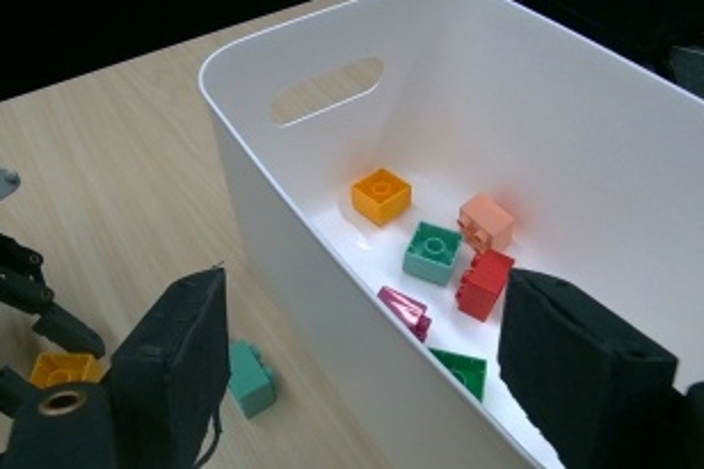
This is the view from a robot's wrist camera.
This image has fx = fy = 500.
Prompt: What's the grasp width for the orange brick in centimetres?
Response: 4.0 centimetres

Prompt: How far away does the orange brick sit from the point where this was shot in centimetres?
Response: 35.5 centimetres

